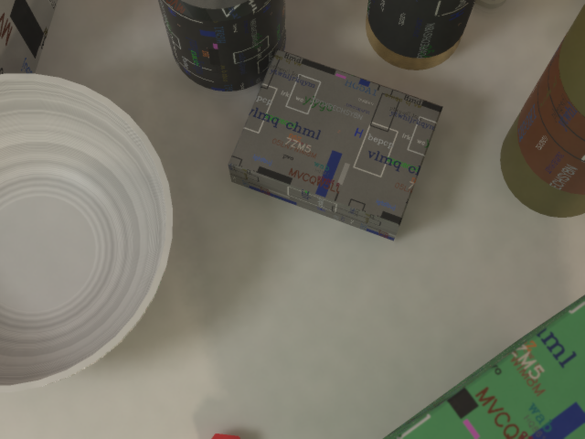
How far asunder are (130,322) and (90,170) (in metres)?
0.100

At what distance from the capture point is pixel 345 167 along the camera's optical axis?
0.469m

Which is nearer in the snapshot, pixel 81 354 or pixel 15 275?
pixel 81 354

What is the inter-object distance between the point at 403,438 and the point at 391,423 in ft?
0.680

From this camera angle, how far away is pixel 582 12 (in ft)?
1.209

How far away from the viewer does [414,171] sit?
468 millimetres

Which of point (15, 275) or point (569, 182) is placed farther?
point (15, 275)

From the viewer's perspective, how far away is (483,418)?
26.2cm

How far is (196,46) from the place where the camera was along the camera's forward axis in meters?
0.458

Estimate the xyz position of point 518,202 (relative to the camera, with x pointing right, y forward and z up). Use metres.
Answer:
(0.116, 0.494, 0.009)

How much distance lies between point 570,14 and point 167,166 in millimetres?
234

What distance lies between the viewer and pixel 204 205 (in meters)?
0.494

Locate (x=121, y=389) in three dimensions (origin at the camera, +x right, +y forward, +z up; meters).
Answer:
(-0.084, 0.468, -0.083)

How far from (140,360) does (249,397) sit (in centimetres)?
5.7

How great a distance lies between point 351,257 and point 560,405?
0.229m

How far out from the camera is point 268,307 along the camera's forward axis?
479 mm

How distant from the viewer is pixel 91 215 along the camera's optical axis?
0.488 m

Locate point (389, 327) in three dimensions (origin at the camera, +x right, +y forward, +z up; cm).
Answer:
(4.8, 47.6, -5.4)

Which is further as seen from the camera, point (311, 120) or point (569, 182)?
point (311, 120)

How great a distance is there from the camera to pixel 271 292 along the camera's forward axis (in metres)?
0.481

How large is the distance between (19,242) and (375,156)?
0.184 meters
